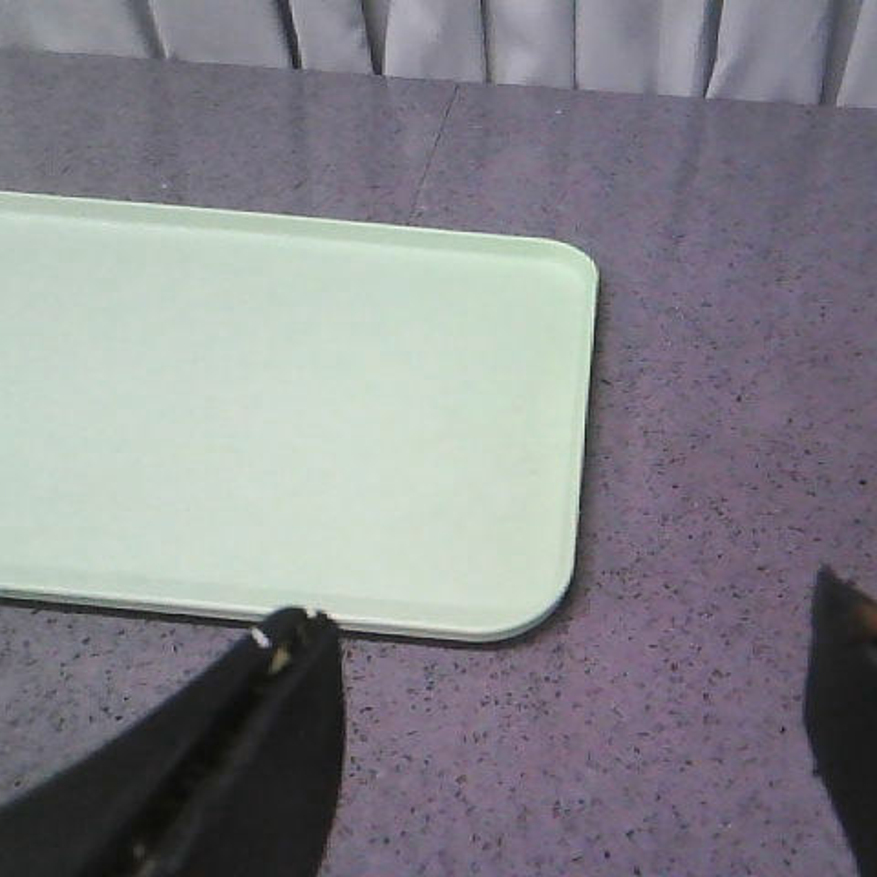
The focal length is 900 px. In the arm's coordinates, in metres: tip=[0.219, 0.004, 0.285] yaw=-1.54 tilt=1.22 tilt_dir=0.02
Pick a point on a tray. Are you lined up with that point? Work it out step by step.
Tray: pixel (245, 415)
Going straight down, the gripper lands: below the image
Error right in the image ≈ -0.137 m
Error up in the image ≈ 0.238 m
Image right, in the arm's axes = (cos(yaw), sin(yaw)) = (cos(-1.54), sin(-1.54)) = (0.031, -1.000)
Image up, in the arm's axes = (-sin(yaw), cos(yaw)) = (1.000, 0.031)
Move = error right × image right + error up × image up = -0.137 × (0.031, -1.000) + 0.238 × (1.000, 0.031) = (0.234, 0.144) m
New position = tip + move = (0.219, 0.004) + (0.234, 0.144) = (0.453, 0.148) m
Length of the move = √(0.234² + 0.144²) = 0.275 m
Lined up (within 0.02 m)? 0.275 ≥ 0.02, so no
